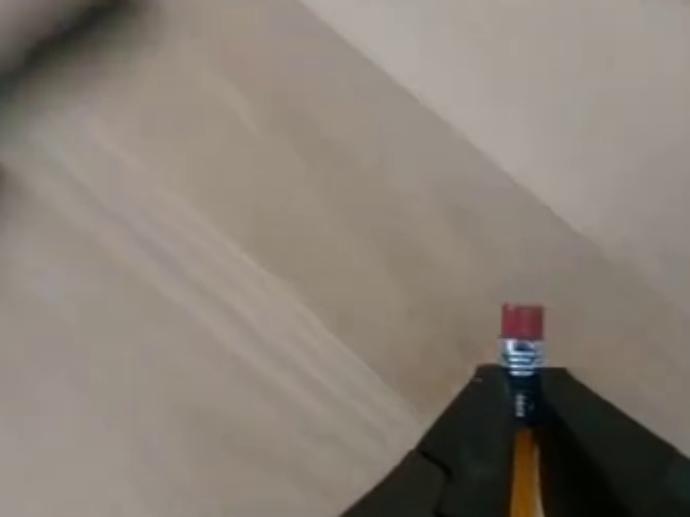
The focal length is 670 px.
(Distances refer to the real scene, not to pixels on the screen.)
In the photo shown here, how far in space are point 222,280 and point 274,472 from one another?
1.68 inches

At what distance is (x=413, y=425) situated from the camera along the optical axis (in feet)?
0.435

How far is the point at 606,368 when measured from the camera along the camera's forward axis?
12.0 cm

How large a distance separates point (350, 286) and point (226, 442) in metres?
0.044

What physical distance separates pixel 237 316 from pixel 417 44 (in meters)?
0.069

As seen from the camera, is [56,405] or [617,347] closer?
[617,347]

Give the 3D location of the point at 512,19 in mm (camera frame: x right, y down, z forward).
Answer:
(34, -48, 131)

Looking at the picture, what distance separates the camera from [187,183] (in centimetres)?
15.5

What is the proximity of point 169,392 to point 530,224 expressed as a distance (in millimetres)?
87

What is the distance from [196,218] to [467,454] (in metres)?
0.099

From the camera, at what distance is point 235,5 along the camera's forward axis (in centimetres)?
15.3

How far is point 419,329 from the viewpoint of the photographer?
133mm

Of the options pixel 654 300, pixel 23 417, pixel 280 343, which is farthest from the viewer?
pixel 23 417

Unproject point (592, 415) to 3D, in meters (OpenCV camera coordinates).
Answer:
(0.031, 0.020, 0.080)

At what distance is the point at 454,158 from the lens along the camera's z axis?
0.437 feet

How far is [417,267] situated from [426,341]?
15 mm

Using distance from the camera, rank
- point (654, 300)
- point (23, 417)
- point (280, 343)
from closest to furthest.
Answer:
point (654, 300) → point (280, 343) → point (23, 417)

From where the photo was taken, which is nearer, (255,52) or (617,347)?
(617,347)

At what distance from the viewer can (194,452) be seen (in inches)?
5.91

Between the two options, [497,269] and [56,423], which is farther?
[56,423]

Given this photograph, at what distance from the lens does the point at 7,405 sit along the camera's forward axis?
168 millimetres

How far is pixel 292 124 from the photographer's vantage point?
0.481 feet

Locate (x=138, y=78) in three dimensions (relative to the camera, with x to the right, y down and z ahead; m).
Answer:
(-0.046, -0.041, 0.161)
